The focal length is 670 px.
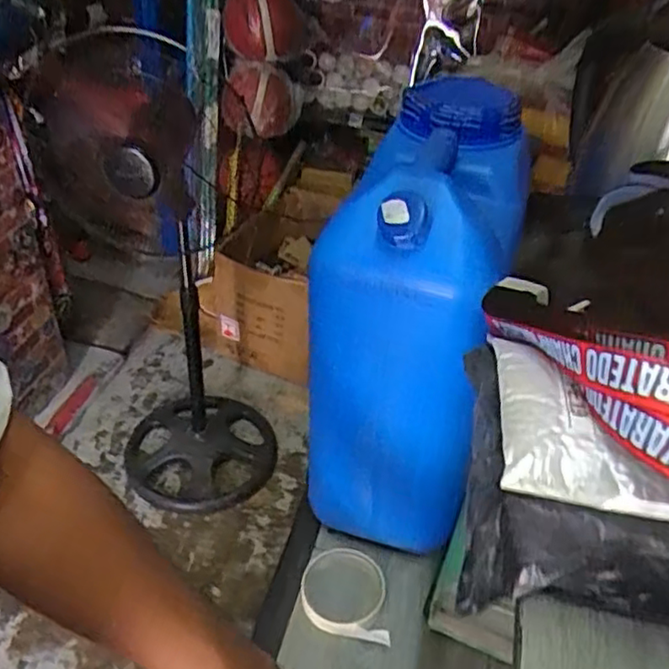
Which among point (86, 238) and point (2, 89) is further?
point (86, 238)

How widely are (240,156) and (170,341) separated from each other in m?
0.782

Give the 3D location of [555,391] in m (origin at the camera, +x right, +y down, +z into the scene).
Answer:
(0.124, 0.032, 0.376)

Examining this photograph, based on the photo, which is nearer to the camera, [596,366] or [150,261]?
[596,366]

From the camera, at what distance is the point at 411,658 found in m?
0.661

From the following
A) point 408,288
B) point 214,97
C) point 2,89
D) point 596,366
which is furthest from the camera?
point 214,97

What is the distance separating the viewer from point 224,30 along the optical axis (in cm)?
238.6

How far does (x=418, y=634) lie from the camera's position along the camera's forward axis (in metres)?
0.667

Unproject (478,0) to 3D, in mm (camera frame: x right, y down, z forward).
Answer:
(504, -1173, 2345)

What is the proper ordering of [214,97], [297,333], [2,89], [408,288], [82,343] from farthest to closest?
[214,97] → [82,343] → [297,333] → [2,89] → [408,288]

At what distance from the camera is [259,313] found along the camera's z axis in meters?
2.086

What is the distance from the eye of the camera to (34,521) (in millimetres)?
407

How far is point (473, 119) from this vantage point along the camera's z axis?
0.674m

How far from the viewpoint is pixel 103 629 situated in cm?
43.2

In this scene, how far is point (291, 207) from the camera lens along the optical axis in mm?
2404

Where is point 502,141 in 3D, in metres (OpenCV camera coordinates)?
(0.172, -0.197, 0.682)

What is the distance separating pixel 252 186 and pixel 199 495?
145.2cm

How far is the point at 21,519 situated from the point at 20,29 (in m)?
1.407

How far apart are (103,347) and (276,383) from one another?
60.1cm

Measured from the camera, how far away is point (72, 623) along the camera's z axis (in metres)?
0.429

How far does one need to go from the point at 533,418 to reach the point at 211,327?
6.724ft

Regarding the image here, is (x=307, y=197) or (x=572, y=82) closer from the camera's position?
(x=572, y=82)

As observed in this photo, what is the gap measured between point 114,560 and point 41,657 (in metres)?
1.248
